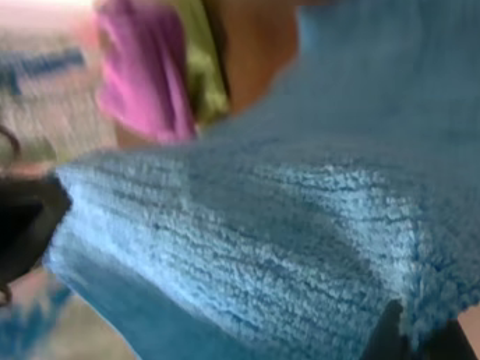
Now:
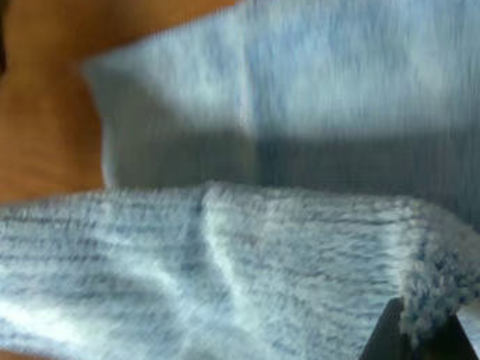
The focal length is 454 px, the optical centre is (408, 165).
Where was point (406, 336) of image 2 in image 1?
on the gripper
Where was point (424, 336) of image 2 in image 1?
on the gripper
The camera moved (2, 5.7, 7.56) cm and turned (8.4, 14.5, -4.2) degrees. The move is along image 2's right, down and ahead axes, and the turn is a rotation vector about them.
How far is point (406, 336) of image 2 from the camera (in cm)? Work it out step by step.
Same point in image 1: it moves with the camera, so can't triangulate
Depth by eye ≈ 7.4 cm
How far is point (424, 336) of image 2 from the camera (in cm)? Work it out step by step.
Same point in image 1: it moves with the camera, so can't triangulate
Depth by eye ≈ 7.4 cm
